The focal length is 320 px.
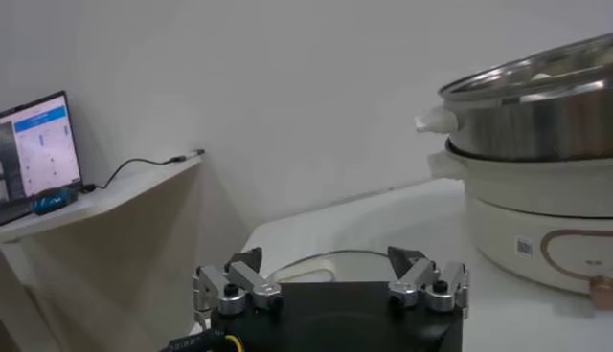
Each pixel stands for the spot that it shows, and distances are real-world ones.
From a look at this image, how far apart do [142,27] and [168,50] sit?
74 mm

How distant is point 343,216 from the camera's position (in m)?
0.673

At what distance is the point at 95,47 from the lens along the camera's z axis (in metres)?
0.721

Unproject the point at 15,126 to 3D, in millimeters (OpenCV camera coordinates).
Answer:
(-728, -129, 773)

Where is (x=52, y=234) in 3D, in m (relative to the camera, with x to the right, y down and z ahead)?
(-0.732, 0.159, 0.884)

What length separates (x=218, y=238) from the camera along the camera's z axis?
0.829m

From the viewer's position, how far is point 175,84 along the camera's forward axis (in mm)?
725

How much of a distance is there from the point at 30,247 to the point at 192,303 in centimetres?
50.3

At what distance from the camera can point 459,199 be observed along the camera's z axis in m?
0.585

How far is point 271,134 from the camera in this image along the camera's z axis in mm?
733

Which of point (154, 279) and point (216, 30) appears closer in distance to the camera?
point (216, 30)

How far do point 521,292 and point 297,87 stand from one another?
1.796 feet

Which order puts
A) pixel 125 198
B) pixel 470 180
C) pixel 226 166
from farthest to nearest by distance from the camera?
pixel 226 166, pixel 125 198, pixel 470 180

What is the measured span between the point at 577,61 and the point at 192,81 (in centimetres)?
70.4

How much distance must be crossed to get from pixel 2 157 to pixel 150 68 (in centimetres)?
45.4

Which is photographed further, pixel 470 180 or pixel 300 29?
pixel 300 29

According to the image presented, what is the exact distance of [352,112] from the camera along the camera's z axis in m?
0.699

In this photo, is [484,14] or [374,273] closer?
[374,273]

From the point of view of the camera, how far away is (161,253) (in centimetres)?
86.2

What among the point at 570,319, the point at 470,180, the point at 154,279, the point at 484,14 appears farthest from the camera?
the point at 154,279

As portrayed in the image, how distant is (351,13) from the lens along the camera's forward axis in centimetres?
64.2

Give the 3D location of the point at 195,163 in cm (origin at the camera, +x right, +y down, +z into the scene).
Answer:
(-25.8, -3.6, 71.3)

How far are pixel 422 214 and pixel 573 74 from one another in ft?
1.193
